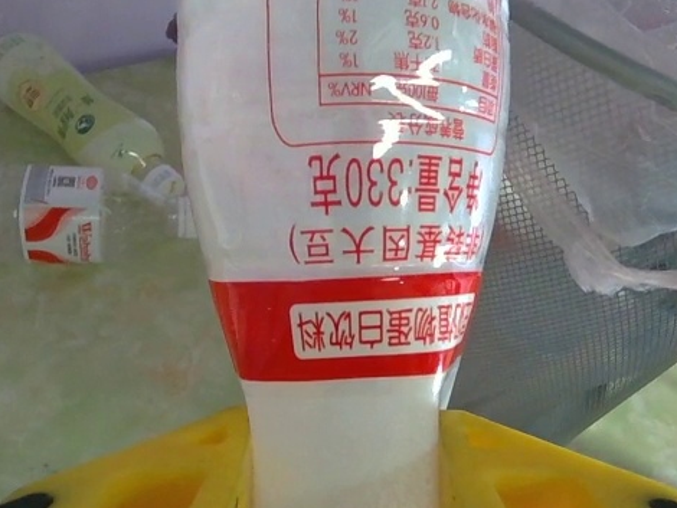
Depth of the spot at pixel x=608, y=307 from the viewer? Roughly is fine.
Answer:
11 inches
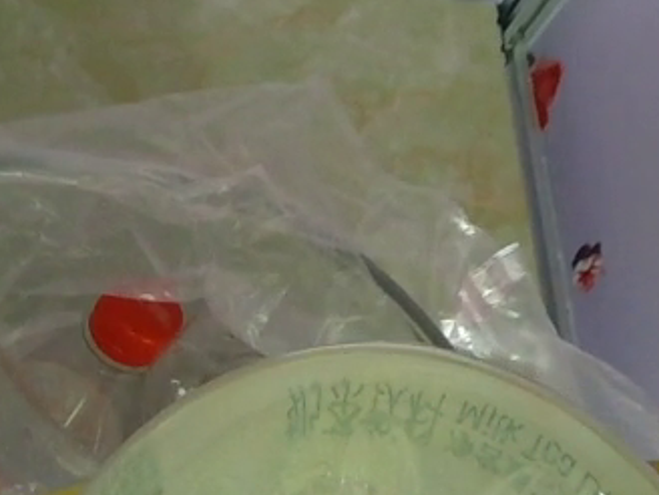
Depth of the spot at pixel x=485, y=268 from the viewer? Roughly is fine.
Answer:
10 inches
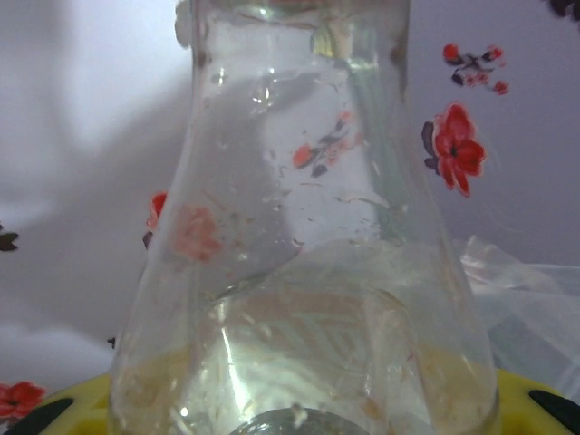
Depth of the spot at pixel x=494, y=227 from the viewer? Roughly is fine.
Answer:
16 inches
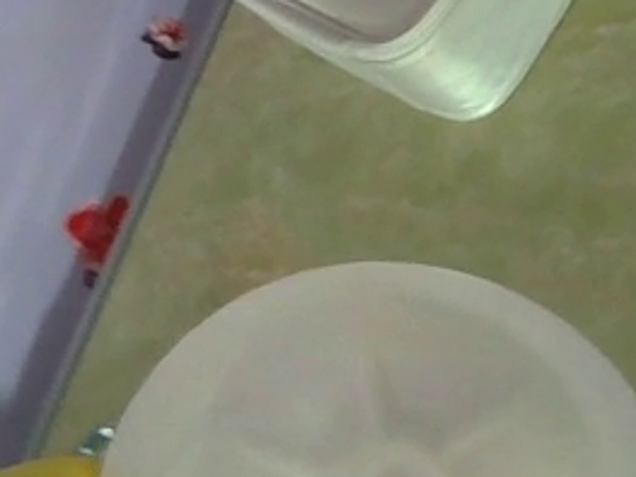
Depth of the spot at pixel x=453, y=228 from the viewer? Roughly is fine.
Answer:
21 inches
